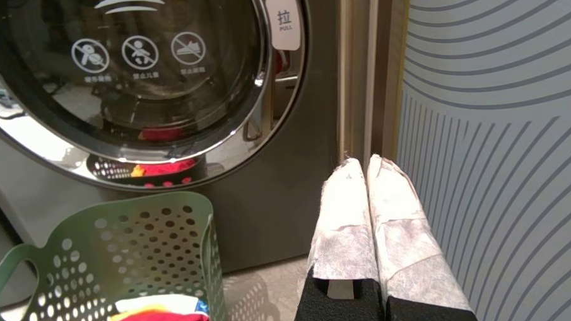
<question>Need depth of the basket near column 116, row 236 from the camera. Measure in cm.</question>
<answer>Close to 80.4 centimeters.</answer>
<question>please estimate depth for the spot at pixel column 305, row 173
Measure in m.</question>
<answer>Approximately 0.866 meters.</answer>
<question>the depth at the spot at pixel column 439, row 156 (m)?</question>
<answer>Looks like 0.323 meters.</answer>
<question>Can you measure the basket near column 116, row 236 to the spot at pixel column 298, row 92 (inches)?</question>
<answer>That's roughly 17.3 inches.</answer>
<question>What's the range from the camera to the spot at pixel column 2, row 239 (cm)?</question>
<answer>About 89.1 centimeters.</answer>
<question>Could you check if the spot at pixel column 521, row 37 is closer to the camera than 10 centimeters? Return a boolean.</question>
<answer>false</answer>
